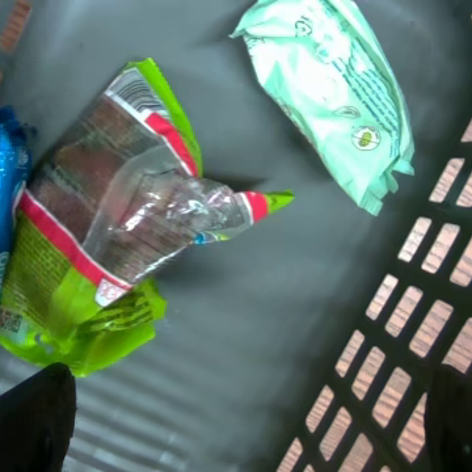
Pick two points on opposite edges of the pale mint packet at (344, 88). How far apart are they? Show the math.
Physical span ≈ 5.1 cm
Edge pixels: (294, 122), (386, 61)
Apparent span = √((386 - 294)² + (122 - 61)²) = 110 px
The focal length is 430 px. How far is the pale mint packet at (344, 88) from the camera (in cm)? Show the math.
Distance = focal length · physical span / apparent span = 430 · 5.1 / 110 = 19.9 cm
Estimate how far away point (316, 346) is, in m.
0.260
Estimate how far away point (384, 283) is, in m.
0.237
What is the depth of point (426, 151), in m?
0.242
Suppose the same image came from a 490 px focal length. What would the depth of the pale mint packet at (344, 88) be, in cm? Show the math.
Distance = focal length · physical span / apparent span = 490 · 5.1 / 110 = 22.7 cm
